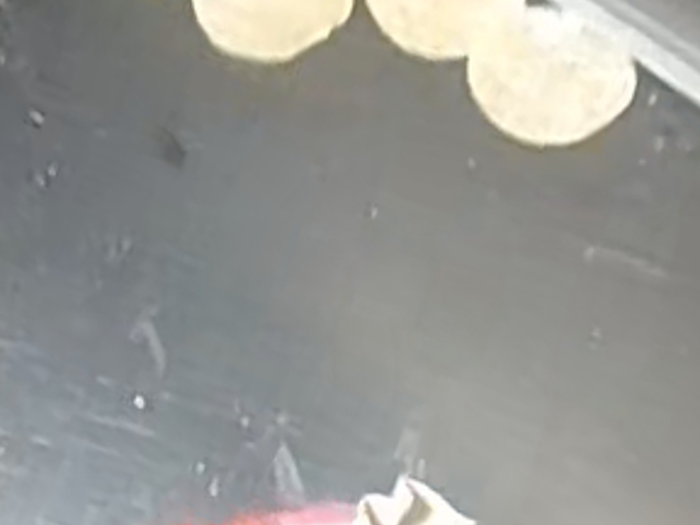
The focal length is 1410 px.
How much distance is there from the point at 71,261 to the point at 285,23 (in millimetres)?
175

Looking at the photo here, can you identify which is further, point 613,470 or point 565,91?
point 565,91

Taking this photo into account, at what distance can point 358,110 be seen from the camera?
2.307ft

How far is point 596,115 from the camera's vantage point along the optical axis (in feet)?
2.338

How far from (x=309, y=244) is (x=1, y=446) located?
0.556 ft

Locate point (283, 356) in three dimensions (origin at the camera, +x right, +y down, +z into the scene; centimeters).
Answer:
(-3.1, 4.2, 63.9)

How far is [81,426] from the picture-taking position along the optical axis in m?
0.614

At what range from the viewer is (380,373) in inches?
25.21

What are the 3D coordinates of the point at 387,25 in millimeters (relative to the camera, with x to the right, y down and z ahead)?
(19, -123, 732)

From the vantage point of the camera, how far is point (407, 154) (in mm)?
693

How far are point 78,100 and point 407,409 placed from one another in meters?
0.226

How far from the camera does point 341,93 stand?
2.325 feet

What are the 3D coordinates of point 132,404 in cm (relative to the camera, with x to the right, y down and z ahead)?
(-9.6, 6.2, 62.0)

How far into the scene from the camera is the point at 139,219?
2.174ft

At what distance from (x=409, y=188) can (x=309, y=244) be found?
5.8 centimetres

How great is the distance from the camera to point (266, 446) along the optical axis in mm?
622

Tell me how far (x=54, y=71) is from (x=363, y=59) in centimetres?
15.8

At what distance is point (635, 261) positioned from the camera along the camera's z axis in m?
0.671

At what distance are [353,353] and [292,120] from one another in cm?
12.7

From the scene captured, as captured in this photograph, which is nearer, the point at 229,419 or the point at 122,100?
the point at 229,419

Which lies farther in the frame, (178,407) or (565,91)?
(565,91)
